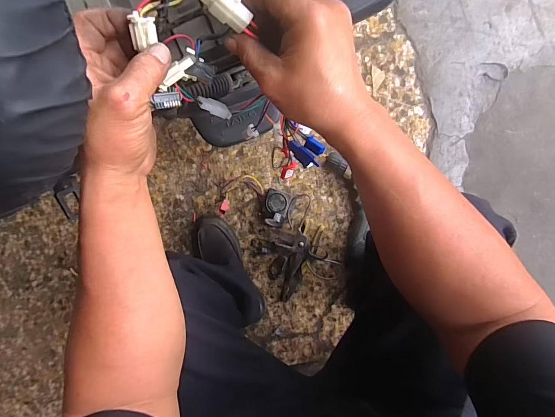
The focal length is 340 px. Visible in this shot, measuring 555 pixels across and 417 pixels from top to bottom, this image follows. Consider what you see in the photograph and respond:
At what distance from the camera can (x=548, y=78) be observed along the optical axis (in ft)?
2.576

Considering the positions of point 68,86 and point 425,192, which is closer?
point 68,86

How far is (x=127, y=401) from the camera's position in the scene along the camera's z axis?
0.285 m

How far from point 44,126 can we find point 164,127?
2.076 ft

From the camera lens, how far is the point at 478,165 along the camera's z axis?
30.52 inches

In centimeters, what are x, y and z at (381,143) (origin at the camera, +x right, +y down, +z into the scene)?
(8.0, -4.9, 26.2)

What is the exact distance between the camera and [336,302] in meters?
0.786

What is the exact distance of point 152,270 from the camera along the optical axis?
30.2 cm

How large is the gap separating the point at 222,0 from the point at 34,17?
12.2 centimetres

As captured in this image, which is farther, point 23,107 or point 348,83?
point 348,83

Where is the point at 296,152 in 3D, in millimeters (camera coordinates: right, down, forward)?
(19, -56, 347)

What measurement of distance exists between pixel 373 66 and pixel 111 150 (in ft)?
2.210

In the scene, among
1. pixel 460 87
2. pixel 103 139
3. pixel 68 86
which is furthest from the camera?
pixel 460 87

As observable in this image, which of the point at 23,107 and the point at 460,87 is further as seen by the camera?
the point at 460,87

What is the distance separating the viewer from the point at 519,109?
2.540 ft

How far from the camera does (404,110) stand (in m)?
0.763

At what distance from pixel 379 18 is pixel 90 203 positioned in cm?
73.9

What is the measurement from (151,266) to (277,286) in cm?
52.4

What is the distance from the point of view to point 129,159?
0.858 ft

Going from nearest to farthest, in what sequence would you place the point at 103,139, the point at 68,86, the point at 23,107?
the point at 23,107 → the point at 68,86 → the point at 103,139

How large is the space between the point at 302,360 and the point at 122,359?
0.589 m

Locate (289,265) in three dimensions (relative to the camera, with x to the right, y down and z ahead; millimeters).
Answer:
(27, 130, 779)

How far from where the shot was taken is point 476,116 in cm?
76.9
